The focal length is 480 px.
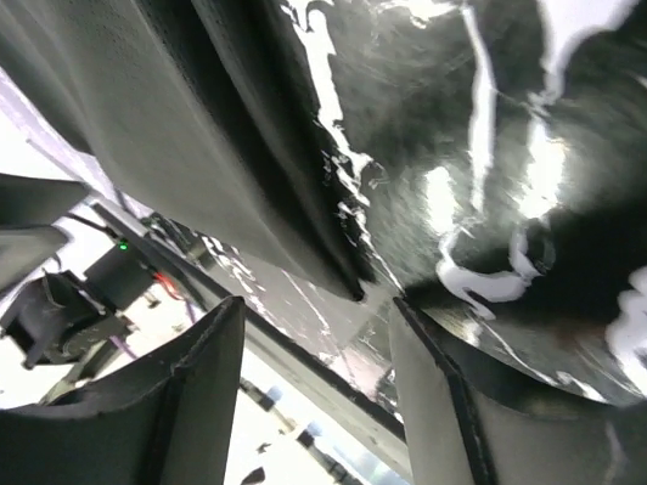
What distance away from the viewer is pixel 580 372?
0.107 m

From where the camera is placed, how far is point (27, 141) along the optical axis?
0.666m

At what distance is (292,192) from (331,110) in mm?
35

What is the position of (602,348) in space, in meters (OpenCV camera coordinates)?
(0.056, 0.021, 0.095)

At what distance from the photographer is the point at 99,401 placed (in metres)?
0.069

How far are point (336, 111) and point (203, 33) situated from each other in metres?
0.034

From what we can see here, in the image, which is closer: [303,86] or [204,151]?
[303,86]

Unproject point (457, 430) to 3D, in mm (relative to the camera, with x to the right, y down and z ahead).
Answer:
(22, 31, 78)

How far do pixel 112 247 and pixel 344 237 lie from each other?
489 millimetres

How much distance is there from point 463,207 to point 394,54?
33mm

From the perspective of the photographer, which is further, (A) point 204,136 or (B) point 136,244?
(B) point 136,244

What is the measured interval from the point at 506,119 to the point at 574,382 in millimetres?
73

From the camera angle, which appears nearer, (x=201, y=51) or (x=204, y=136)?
(x=201, y=51)

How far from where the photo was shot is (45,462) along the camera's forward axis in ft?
0.157

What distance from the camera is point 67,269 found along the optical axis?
0.507m

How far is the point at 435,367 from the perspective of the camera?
0.297 feet

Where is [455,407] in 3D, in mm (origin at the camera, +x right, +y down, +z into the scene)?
(22, 28, 79)

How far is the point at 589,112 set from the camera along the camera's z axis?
0.062 m

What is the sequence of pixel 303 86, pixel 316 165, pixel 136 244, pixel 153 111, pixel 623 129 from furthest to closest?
pixel 136 244
pixel 153 111
pixel 316 165
pixel 303 86
pixel 623 129

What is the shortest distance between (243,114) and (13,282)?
236 mm

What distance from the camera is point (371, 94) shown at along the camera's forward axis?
0.089 m

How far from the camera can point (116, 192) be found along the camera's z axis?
1.337 ft

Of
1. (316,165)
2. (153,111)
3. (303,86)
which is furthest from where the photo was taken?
(153,111)
